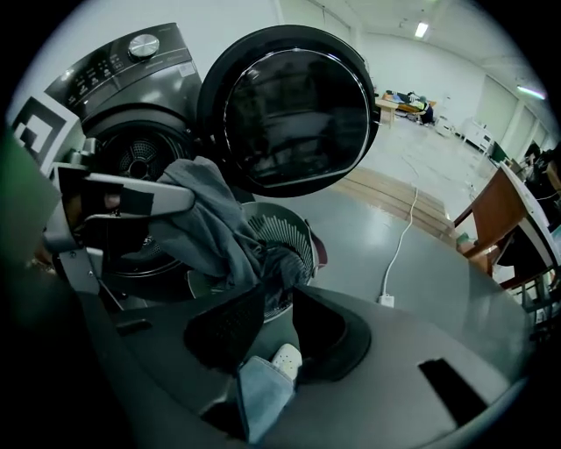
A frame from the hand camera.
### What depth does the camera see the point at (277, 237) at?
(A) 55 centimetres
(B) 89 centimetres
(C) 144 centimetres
(A) 55 centimetres

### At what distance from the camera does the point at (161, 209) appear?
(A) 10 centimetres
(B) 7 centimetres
(B) 7 centimetres

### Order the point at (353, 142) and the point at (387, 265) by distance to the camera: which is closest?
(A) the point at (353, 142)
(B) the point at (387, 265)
(A) the point at (353, 142)

